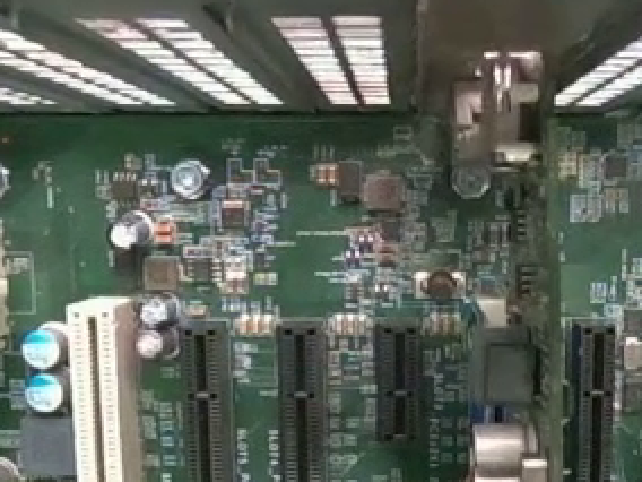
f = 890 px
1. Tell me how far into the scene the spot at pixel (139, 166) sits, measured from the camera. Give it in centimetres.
~19.5 centimetres.
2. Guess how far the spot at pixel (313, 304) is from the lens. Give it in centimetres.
~19.2 centimetres.
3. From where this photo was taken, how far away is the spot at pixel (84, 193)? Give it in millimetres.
~196 millimetres.
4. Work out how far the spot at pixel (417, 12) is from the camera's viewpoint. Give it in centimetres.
~9.6 centimetres.
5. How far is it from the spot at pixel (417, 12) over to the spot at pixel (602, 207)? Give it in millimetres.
~104 millimetres.
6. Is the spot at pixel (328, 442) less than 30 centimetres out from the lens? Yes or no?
Yes.
